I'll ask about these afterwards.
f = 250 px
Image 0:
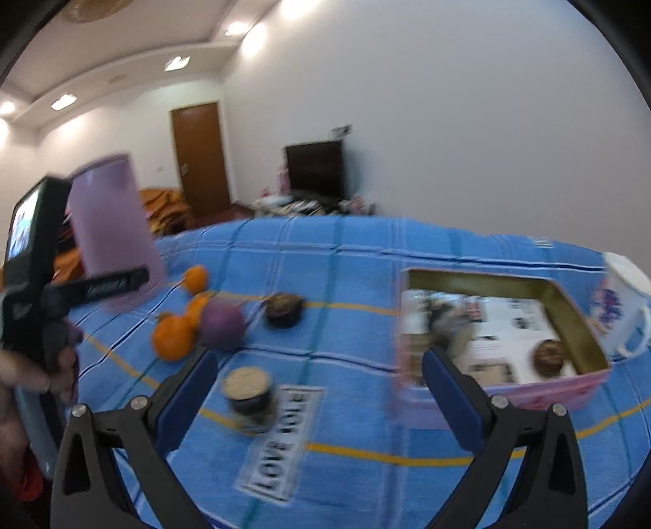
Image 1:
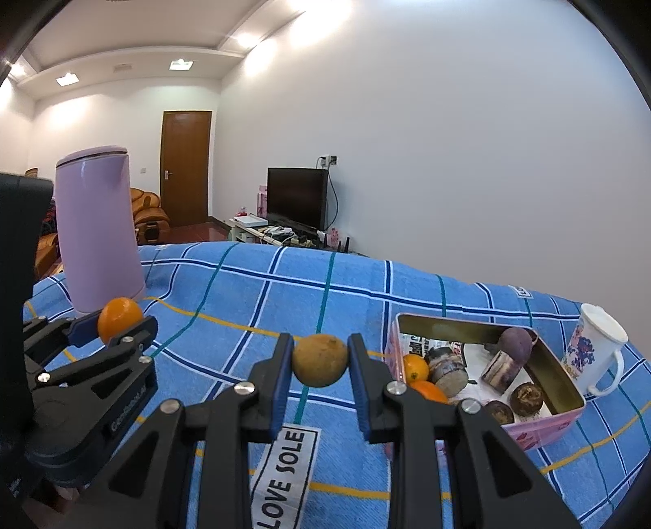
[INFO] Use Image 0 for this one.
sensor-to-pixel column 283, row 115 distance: 2.15 m.
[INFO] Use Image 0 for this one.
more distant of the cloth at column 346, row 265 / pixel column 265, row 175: Pixel column 265, row 175.
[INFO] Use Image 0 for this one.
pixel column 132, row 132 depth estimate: 2.72 m.
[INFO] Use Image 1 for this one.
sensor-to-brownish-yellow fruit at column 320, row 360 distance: 0.10 m.
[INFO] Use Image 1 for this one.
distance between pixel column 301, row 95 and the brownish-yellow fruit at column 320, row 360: 2.39 m.
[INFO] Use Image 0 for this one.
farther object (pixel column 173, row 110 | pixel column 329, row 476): Pixel column 173, row 110.
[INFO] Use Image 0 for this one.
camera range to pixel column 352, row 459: 0.13 m.
